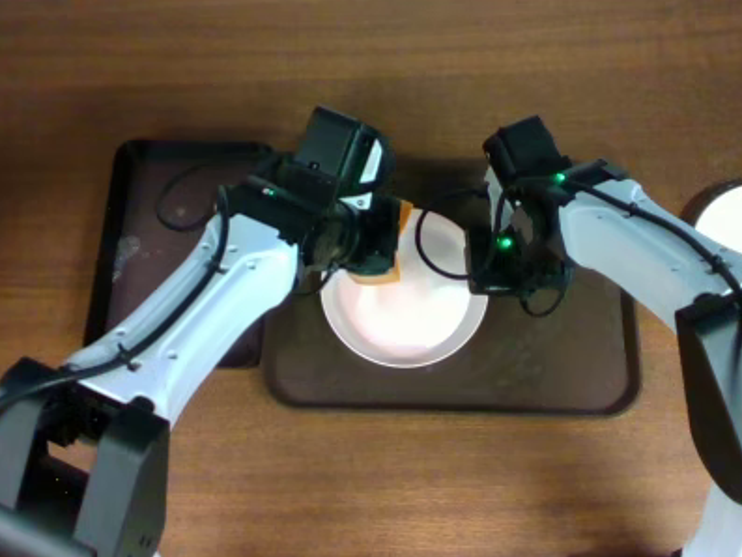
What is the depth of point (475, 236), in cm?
84.4
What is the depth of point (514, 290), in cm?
84.3
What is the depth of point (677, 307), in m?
0.54
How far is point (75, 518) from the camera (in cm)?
45.8
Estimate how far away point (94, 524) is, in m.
0.44
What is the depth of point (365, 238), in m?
0.77
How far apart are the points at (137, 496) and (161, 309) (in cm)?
11.5
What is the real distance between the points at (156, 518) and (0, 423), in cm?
10.0
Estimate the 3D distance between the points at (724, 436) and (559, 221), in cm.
22.2
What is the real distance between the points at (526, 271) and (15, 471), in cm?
49.4
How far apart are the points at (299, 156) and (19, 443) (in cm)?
30.6
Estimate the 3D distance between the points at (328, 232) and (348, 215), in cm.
11.3
